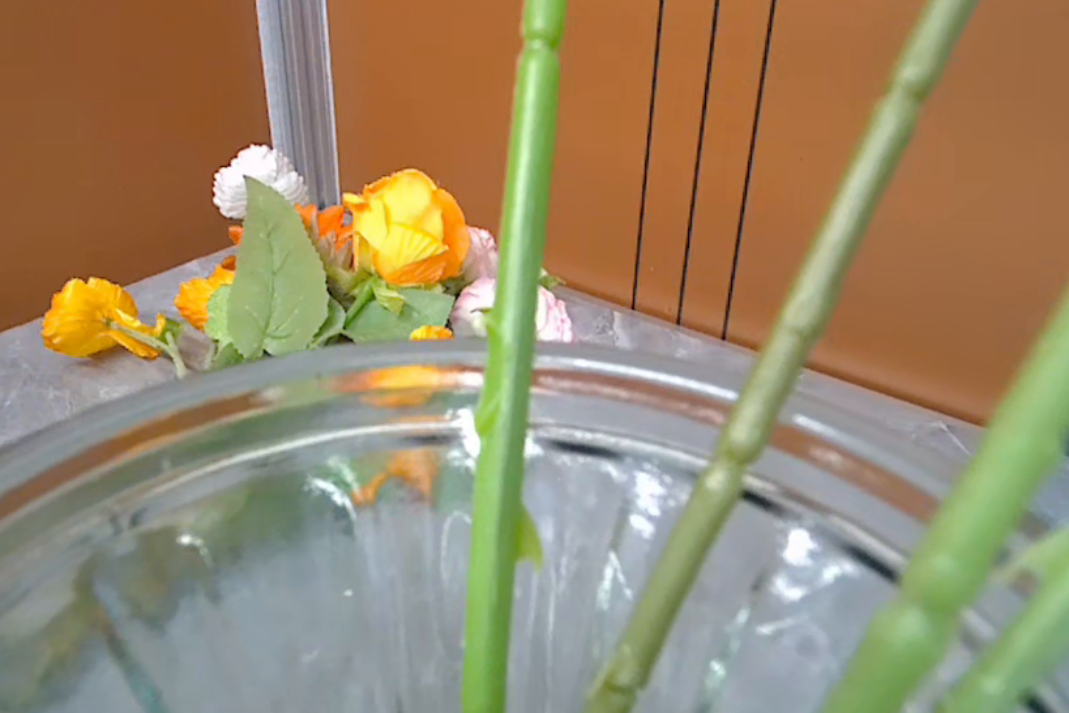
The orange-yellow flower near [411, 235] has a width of 5.9 cm.
